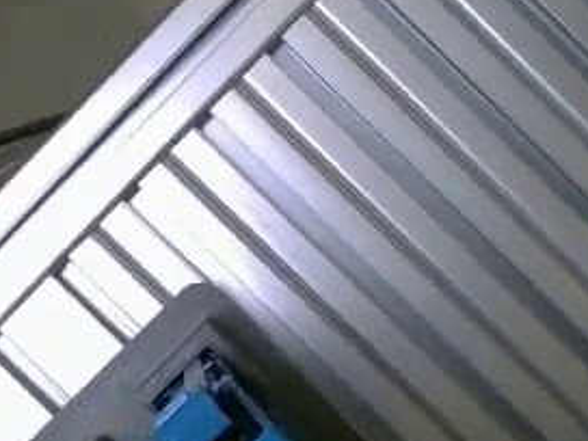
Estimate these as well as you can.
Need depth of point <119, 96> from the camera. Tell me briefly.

32.9 centimetres.

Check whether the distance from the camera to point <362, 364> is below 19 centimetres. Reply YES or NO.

NO

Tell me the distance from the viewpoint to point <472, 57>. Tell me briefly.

Point <472, 57> sits about 34.6 centimetres away.

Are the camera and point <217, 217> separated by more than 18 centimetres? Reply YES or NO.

YES

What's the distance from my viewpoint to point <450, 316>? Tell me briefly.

Close to 33.7 centimetres.

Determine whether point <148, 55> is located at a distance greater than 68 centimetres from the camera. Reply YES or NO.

NO

